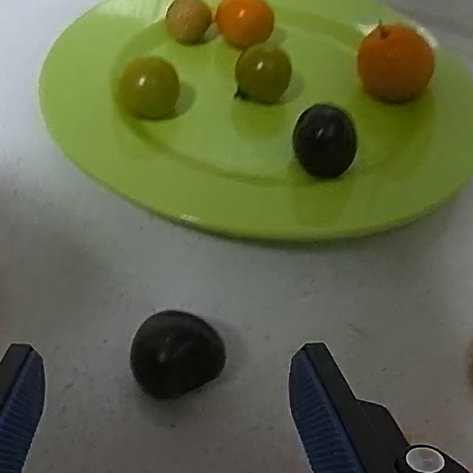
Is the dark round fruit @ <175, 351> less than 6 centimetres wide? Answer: Yes.
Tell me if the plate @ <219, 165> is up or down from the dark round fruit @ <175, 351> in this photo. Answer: up
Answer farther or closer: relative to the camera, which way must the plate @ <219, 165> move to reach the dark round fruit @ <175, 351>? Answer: closer
